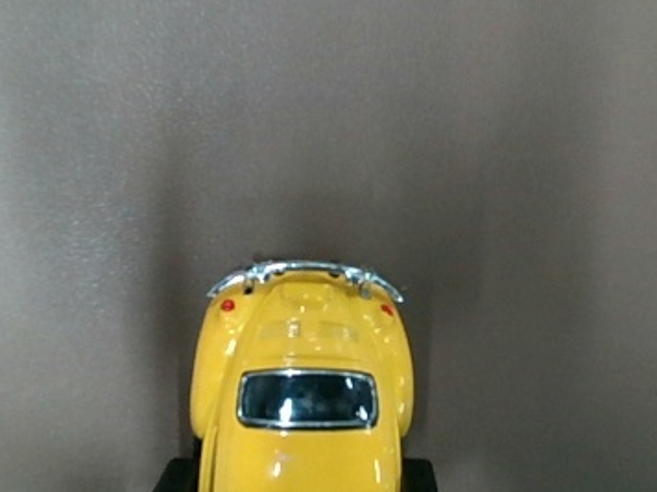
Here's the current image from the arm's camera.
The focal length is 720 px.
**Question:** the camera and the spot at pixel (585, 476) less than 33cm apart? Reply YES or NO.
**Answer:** YES

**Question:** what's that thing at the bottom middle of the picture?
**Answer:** it's a yellow toy car that looks like a beetle.

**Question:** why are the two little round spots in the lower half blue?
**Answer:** they're not blue, they're red.

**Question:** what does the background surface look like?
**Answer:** it's a plain greyish-brown surface with some soft shadows on it.

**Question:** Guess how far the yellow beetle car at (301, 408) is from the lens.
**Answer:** 13.4cm

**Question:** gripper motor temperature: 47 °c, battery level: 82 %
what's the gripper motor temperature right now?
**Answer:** the gripper motor is at 47 °c.

